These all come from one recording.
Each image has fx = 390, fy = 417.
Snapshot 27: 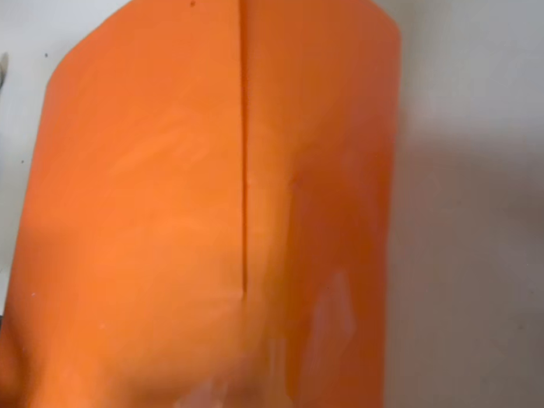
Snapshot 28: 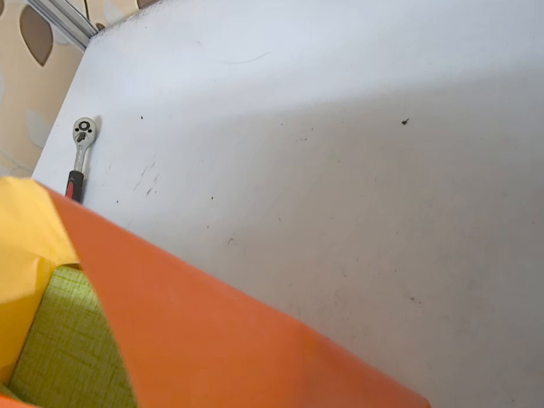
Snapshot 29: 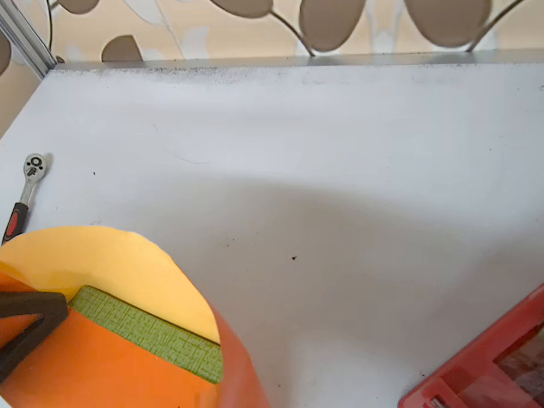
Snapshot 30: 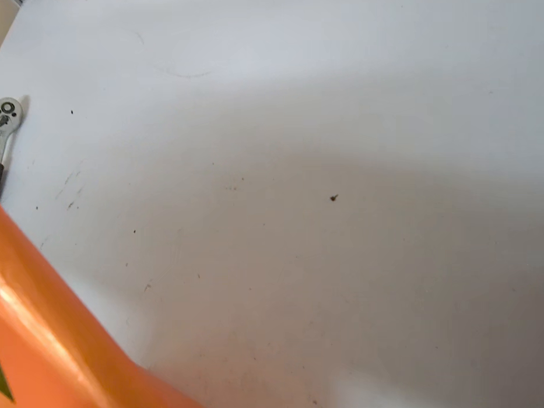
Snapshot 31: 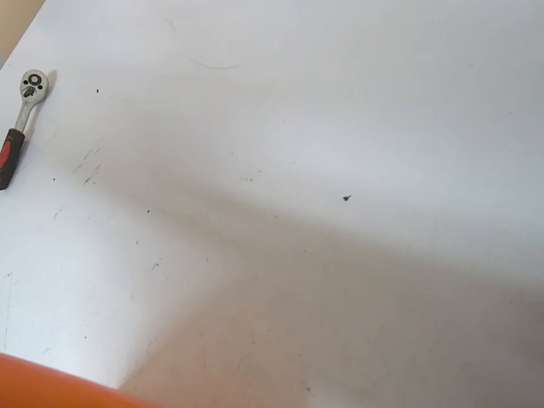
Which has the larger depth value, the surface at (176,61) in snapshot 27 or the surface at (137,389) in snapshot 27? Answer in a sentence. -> The surface at (176,61) in snapshot 27 sits farther back.
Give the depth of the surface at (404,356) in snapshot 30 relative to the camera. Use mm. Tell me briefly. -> Approximately 191 mm.
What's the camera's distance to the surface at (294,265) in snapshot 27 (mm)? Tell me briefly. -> About 94 mm.
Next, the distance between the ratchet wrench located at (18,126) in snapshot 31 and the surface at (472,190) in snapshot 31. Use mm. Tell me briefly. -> About 430 mm, straight-line.
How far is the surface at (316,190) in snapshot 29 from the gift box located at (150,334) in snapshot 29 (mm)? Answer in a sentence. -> My estimate is 232 mm.
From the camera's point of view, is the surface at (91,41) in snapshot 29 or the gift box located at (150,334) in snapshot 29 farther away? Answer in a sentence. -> The surface at (91,41) in snapshot 29 is further away.
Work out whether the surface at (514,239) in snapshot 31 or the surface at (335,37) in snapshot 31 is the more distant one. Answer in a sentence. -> I'd go with the surface at (335,37) in snapshot 31.
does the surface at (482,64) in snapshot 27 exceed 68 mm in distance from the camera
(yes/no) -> Yes
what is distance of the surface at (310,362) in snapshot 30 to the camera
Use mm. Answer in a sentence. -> Its depth is about 202 mm.
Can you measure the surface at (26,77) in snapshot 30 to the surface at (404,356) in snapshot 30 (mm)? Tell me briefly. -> 506 mm
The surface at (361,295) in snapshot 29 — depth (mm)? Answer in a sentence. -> It's about 324 mm away.
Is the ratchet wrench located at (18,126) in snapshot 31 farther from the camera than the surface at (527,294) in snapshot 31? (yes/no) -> Yes
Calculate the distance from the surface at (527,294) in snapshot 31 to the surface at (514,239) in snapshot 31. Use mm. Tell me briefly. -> Best guess: 25 mm.
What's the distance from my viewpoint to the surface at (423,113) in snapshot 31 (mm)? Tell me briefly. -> Estimated at 258 mm.
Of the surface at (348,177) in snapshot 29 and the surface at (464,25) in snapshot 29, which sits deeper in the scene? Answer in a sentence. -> I'd go with the surface at (464,25) in snapshot 29.
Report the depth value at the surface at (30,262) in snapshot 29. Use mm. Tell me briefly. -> Estimated at 193 mm.
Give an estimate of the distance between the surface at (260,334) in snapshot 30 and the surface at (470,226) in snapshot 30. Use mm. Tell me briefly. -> approx 112 mm
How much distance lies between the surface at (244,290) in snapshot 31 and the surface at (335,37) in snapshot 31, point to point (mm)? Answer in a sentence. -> It comes to 186 mm.
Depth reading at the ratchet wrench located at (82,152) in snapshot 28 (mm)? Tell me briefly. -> About 470 mm from the camera.
